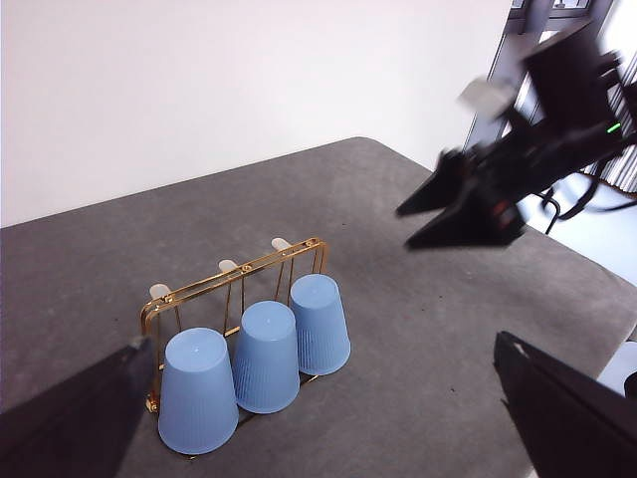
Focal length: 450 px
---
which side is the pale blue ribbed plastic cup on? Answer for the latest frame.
Left.
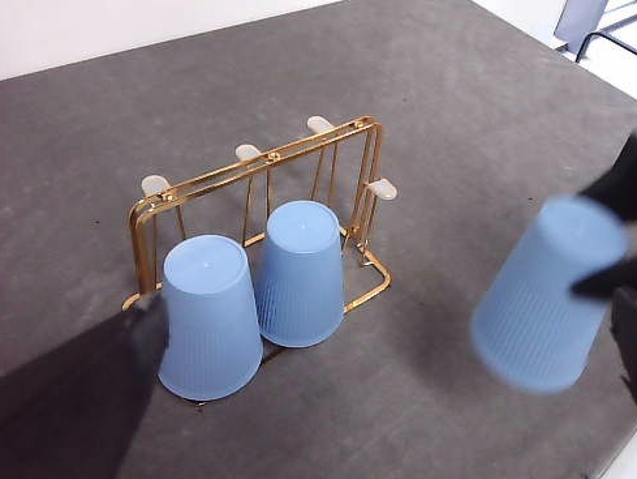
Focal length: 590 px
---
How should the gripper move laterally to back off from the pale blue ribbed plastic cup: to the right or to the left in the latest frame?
Left.
